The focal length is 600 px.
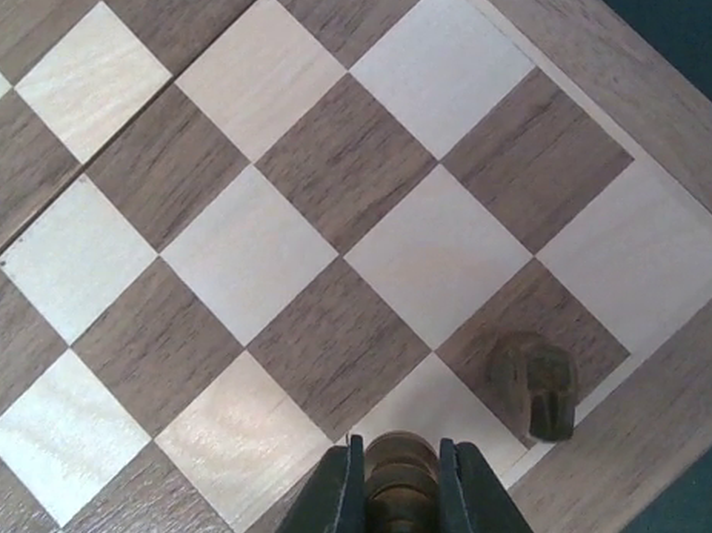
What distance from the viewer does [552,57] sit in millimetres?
132

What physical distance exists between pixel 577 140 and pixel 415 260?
44 millimetres

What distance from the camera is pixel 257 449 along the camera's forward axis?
0.450ft

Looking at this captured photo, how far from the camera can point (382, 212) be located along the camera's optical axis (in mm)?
136

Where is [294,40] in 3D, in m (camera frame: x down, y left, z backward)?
(-0.053, 0.014, -0.141)

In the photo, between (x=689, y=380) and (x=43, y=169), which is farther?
(x=43, y=169)

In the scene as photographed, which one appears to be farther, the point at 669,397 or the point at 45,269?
the point at 45,269

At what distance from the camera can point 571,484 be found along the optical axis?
12.8 cm

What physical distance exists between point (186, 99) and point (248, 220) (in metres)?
0.033

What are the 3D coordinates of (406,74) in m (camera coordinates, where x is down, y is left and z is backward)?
(-0.044, -0.012, -0.137)

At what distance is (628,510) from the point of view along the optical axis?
0.413 ft

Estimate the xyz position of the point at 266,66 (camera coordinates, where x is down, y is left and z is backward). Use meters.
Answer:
(-0.047, 0.021, -0.141)

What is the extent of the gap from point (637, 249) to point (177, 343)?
0.346 feet

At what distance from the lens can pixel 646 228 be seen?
12.8 centimetres

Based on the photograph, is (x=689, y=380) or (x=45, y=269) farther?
(x=45, y=269)

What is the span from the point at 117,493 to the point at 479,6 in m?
0.139

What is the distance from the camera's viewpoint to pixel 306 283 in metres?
0.137

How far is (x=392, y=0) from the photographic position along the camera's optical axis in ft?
0.452

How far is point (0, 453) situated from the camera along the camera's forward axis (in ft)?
0.477

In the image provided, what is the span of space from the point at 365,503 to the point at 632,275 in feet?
0.255

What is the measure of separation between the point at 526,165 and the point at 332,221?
1.78 inches
